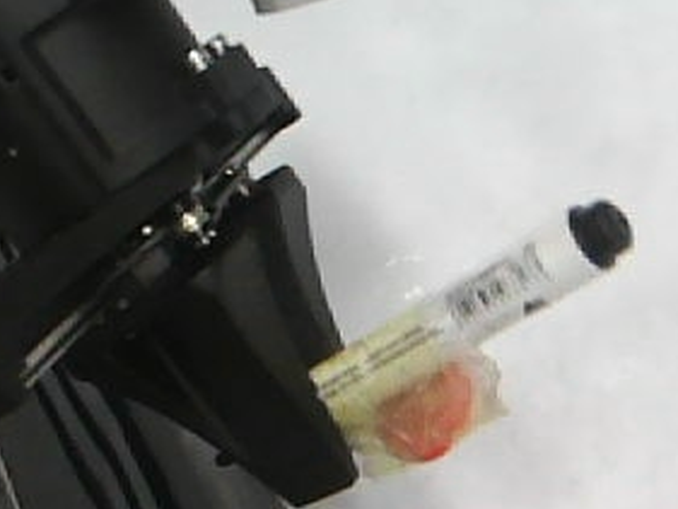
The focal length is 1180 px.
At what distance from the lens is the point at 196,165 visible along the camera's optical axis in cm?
26.0

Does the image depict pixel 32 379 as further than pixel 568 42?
No

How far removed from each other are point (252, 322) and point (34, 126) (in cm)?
6.3

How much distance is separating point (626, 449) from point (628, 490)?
0.038 ft

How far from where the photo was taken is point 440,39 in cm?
41.8

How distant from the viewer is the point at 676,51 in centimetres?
36.6

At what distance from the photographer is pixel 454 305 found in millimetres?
275

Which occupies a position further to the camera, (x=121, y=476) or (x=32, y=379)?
(x=121, y=476)

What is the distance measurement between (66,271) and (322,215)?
18.7 cm

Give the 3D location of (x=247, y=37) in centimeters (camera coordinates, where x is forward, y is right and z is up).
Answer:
(47.0, -3.6, 8.5)

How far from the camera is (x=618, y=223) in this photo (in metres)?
0.257

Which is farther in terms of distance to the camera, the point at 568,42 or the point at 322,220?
the point at 322,220

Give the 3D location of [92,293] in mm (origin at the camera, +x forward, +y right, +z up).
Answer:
(249, -52, -8)

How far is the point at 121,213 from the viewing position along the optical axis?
248mm

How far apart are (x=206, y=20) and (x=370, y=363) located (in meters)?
0.246

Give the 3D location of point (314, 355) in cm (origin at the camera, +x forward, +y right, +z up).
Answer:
(28.6, -0.6, -2.5)

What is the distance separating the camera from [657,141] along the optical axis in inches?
14.09

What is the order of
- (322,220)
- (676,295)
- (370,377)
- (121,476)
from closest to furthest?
(370,377), (676,295), (322,220), (121,476)

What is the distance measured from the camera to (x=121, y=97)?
25.4cm

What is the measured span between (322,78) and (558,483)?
184 millimetres

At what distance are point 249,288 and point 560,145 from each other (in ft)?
0.484

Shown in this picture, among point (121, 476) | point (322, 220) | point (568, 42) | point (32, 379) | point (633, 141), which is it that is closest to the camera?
point (32, 379)

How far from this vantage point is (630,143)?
0.362 m
